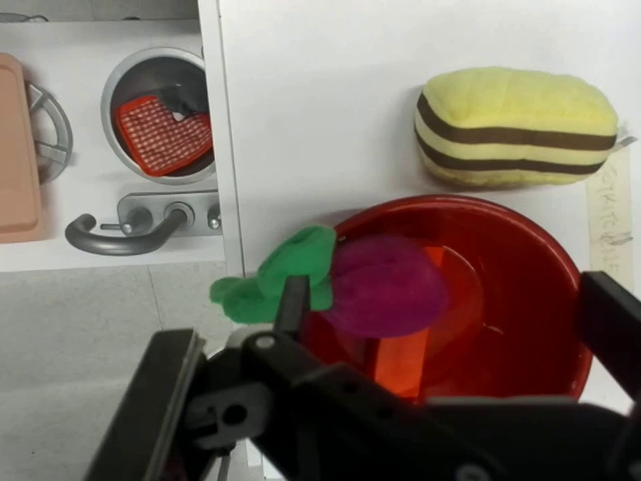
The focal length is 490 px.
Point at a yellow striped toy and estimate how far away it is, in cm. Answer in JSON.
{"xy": [515, 124], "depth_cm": 20.4}
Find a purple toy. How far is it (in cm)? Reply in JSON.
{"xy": [392, 288], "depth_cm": 20.5}
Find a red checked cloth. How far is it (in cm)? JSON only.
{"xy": [160, 136], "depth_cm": 61.0}
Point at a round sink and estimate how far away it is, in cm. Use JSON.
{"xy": [109, 114], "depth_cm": 58.9}
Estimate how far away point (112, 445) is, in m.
0.084
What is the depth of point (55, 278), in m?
1.108
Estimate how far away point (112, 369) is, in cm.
117.5
